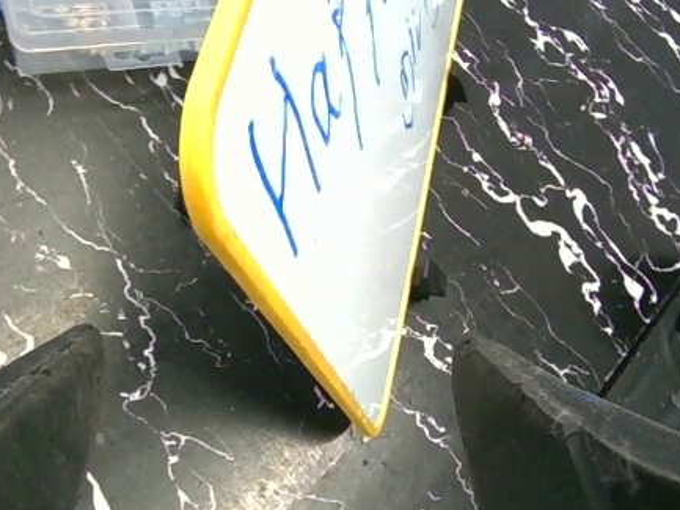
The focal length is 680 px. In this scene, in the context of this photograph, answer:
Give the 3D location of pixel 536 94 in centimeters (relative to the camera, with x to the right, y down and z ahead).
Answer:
(15.2, -12.4, 54.0)

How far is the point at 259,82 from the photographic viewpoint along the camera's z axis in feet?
0.544

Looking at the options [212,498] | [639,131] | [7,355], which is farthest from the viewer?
[639,131]

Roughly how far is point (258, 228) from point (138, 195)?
0.228 meters

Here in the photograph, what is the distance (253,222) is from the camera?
171 mm

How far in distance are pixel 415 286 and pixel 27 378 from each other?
340 mm

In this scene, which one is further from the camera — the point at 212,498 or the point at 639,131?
the point at 639,131

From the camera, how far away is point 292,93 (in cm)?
18.8

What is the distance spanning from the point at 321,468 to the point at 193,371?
9.0 centimetres

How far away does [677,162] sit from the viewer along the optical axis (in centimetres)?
58.6

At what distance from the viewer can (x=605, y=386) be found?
0.488 meters

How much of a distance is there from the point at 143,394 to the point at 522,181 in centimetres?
31.0

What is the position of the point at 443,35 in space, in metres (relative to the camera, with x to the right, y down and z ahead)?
(0.065, -0.139, 0.435)

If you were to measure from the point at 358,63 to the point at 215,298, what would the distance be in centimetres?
18.0

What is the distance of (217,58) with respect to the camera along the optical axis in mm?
147

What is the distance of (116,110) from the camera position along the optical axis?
0.391m

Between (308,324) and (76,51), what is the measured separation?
23.7 centimetres

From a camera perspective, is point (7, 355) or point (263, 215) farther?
point (7, 355)

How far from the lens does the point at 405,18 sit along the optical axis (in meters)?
0.319

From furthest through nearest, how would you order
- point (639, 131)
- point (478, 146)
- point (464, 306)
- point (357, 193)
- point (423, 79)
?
point (639, 131) > point (478, 146) > point (464, 306) > point (423, 79) > point (357, 193)

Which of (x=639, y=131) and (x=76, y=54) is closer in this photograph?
(x=76, y=54)

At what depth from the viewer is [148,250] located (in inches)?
14.72

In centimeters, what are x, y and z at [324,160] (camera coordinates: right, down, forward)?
(-0.5, -3.1, 22.4)
